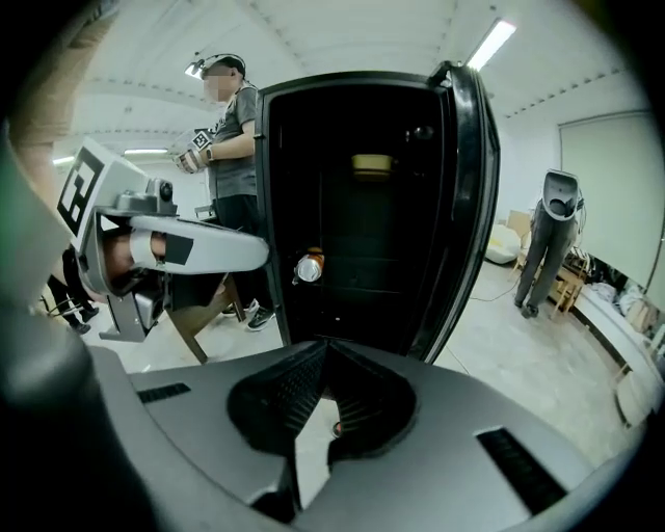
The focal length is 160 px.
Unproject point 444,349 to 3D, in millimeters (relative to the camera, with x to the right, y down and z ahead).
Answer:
(723, 548, 826)

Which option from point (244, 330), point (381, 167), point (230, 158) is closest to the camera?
point (381, 167)

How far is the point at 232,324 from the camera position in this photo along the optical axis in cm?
99.4

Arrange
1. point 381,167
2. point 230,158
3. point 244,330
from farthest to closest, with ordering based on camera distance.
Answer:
1. point 244,330
2. point 230,158
3. point 381,167

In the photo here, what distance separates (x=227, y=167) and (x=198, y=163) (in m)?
0.182

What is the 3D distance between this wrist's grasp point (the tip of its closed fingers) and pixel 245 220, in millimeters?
895

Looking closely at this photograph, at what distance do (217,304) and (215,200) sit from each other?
0.647 meters

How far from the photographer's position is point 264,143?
26.2cm

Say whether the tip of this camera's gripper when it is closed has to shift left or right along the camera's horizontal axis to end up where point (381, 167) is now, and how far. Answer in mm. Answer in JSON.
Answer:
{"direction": "right", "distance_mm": 138}

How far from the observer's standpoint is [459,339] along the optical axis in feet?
2.883

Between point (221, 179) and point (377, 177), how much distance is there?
806 mm

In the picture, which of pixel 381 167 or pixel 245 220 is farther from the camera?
pixel 245 220

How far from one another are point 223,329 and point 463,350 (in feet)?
5.403

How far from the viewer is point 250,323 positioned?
0.988m

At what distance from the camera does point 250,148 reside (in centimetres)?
60.9

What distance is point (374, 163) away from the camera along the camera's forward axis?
14.60 inches

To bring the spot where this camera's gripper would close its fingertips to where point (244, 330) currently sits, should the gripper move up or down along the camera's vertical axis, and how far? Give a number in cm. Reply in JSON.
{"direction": "down", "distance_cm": 40.1}

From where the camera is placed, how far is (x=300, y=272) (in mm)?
399

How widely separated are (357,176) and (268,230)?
0.289 m

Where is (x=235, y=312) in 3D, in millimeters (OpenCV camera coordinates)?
(-717, 348, 1034)

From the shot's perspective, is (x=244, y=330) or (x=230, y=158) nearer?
(x=230, y=158)

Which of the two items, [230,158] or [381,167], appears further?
[230,158]

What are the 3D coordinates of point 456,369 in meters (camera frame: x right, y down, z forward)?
(0.729, 0.613, 0.683)

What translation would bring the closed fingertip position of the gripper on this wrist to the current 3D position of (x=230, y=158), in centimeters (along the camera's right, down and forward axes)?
(-51.3, -59.6, 52.2)

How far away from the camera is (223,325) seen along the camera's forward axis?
975 mm

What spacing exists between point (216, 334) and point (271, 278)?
3.085 feet

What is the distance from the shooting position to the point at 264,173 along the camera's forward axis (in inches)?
11.27
